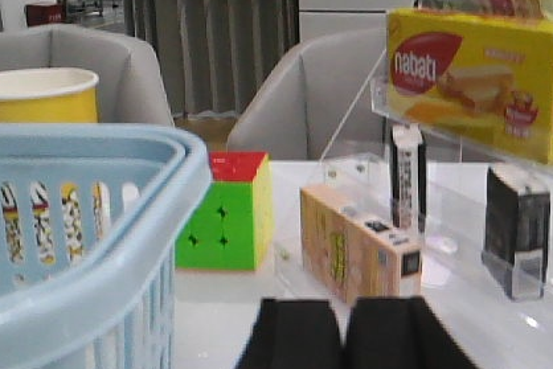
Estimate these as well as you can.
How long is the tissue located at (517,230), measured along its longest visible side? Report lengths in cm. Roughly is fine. 9
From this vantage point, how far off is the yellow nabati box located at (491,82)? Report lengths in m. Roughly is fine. 0.48
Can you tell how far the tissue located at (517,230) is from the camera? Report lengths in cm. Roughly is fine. 41
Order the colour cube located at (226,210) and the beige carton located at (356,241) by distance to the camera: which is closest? beige carton
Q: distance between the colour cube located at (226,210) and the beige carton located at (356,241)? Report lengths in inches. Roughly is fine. 6
